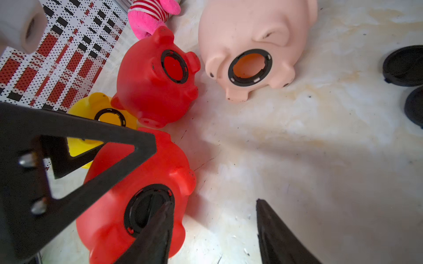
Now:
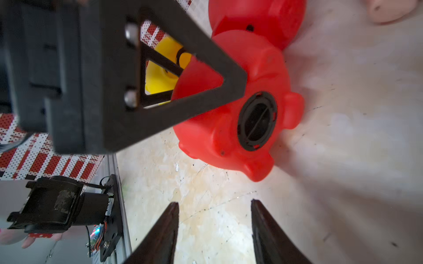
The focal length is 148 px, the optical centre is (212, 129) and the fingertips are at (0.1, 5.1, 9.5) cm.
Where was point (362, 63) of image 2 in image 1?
[232, 126]
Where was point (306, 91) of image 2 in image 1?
[206, 144]
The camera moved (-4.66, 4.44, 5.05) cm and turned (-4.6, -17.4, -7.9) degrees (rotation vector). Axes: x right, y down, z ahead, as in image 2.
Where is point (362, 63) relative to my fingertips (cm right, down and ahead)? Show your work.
Same point in image 1: (232, 126)
Lens distortion: small
With the camera's turn undone = (232, 126) rotated by (4.6, 17.4, 7.9) degrees = (283, 120)
Disparity in x = 283 - 362 = -79 px
Pixels from centre = 283 - 212 = 71 px
Depth = (focal length × move right - pixels from centre × move ahead) / disparity = (148 × (-4.66) - 71 × 5.05) / (-79) = (-689.68 - 358.55) / (-79) = -1048.23 / (-79) = 13.3 cm
Right of the camera ≈ 13.5 cm
Down from the camera ≈ -5.6 cm
Offset = (right, down, depth) - fingertips = (13.5, -5.6, 13.3) - (0.1, 5.1, 9.5) = (13.4, -10.7, 3.8) cm
Between the fingers? no
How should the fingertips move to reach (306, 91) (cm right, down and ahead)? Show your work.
Same point in image 1: (206, 144)
Lens distortion: small
With the camera's turn undone = (206, 144) rotated by (4.6, 17.4, 7.9) degrees = (250, 134)
Disparity in x = 250 - 306 = -56 px
Pixels from centre = 250 - 212 = 38 px
Depth = (focal length × move right - pixels from centre × move ahead) / disparity = (148 × (-4.66) - 38 × 5.05) / (-56) = (-689.68 - 191.9) / (-56) = -881.58 / (-56) = 15.7 cm
Right of the camera ≈ 9.9 cm
Down from the camera ≈ -3.8 cm
Offset = (right, down, depth) - fingertips = (9.9, -3.8, 15.7) - (0.1, 5.1, 9.5) = (9.8, -8.9, 6.2) cm
Between the fingers? no
